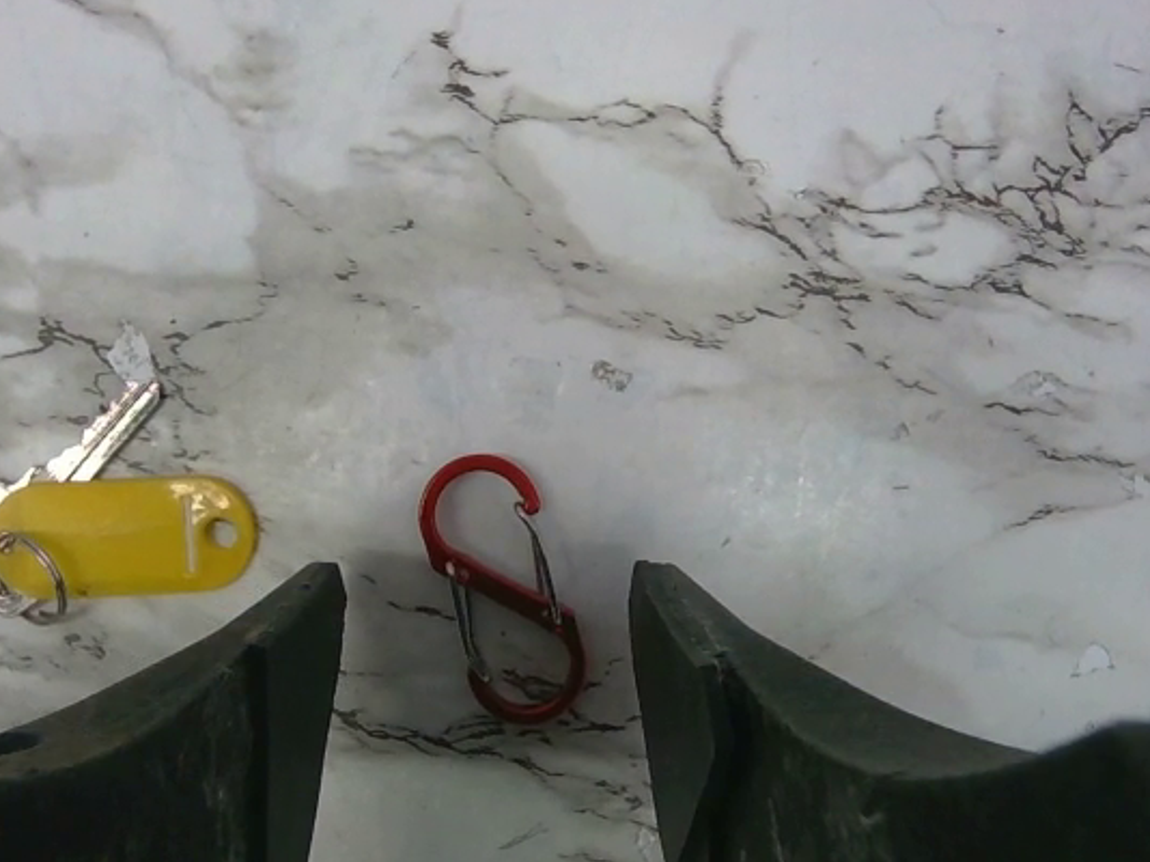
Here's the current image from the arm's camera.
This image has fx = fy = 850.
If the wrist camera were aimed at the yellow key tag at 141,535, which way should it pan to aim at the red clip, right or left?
Right.
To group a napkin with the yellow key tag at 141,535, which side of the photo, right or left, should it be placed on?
Left.
